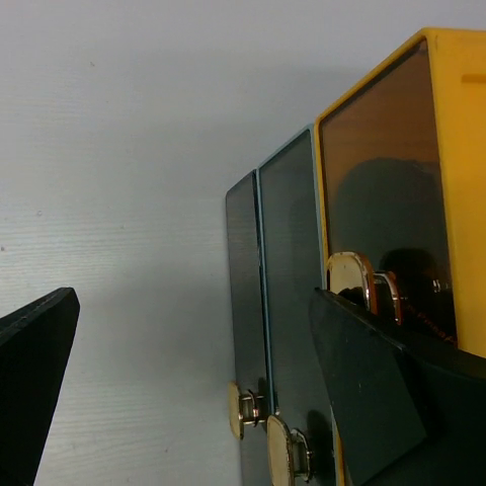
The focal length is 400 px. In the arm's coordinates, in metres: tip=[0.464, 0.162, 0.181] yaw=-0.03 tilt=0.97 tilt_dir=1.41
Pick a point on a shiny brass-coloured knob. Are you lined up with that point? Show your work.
Shiny brass-coloured knob: pixel (247, 407)
Spot straight below the gripper: (155, 289)
Offset right in the image ≈ 0.058 m
Offset up in the image ≈ -0.079 m
Image right, in the arm's axes = (cos(yaw), sin(yaw)) = (cos(-0.03), sin(-0.03)) = (1.000, -0.030)
Image up, in the arm's axes = (-sin(yaw), cos(yaw)) = (0.030, 1.000)
Move = offset right * image right + offset up * image up = 0.058 * (1.000, -0.030) + (-0.079) * (0.030, 1.000) = (0.056, -0.081) m
Goal = tip + move = (0.464, 0.162) + (0.056, -0.081) = (0.520, 0.081) m
Length of the move = sqrt(0.056^2 + (-0.081)^2) = 0.098 m
Lined up (within 0.02 m)? 0.098 >= 0.02, so no
